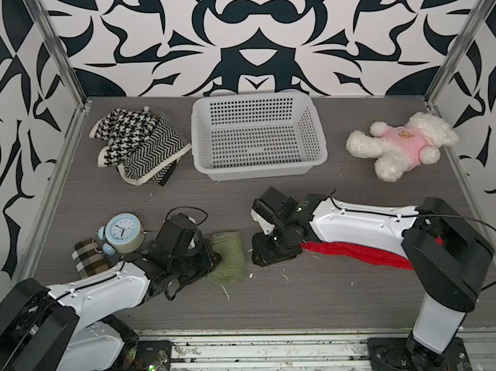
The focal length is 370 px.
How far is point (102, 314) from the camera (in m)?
0.538
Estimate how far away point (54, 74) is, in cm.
112.7
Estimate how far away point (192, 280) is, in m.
0.797
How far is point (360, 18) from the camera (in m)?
1.048
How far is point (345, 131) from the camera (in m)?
1.015
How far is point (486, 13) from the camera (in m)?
0.998
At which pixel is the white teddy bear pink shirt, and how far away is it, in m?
(396, 149), 1.006 m
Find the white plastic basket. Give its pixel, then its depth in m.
(236, 135), 1.120 m
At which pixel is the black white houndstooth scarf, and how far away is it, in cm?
(142, 144), 96.7 cm
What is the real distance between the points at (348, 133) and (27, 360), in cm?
84.6
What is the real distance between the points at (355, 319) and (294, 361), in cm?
16.2
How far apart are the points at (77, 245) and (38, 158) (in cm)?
31.1
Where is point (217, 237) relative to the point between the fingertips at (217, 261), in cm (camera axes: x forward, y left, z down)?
-1.9, 0.0, -6.1
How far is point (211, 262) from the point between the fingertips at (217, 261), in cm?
11.1
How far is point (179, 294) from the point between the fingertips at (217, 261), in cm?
11.2
